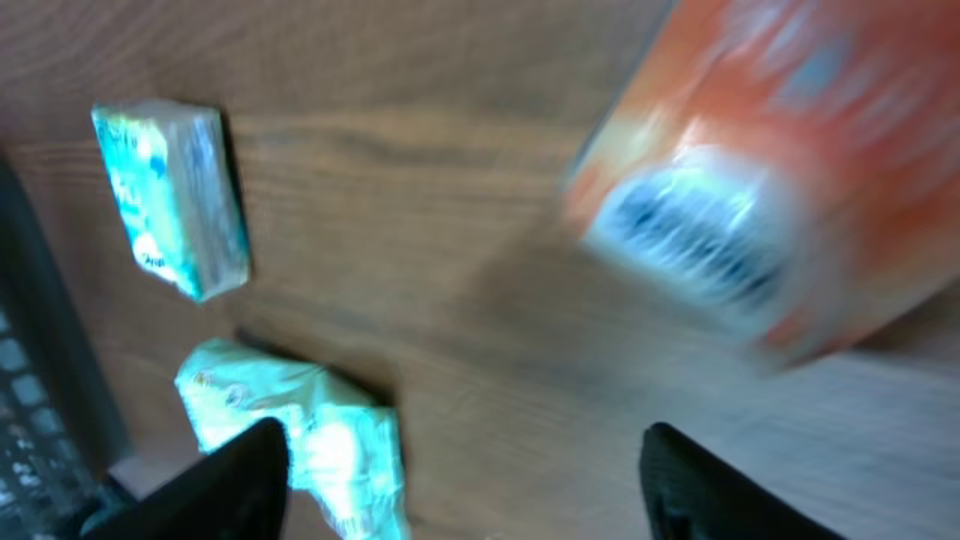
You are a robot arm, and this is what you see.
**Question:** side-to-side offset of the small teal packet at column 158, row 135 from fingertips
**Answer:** Should be 11.3 cm left.

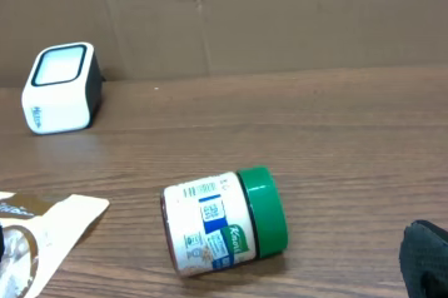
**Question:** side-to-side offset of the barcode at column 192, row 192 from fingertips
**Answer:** Should be 1.4 cm left.

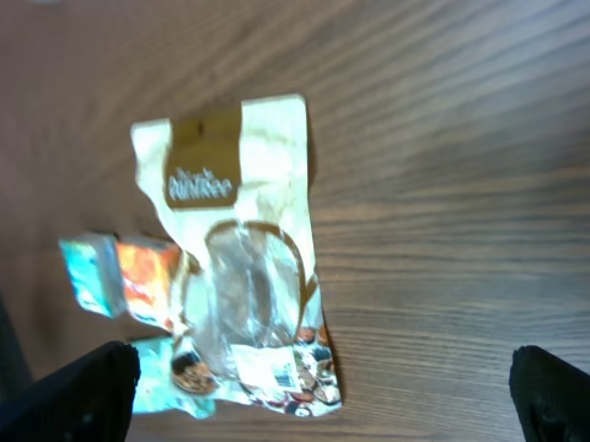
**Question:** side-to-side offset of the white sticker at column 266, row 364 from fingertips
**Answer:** Should be 4.7 cm left.

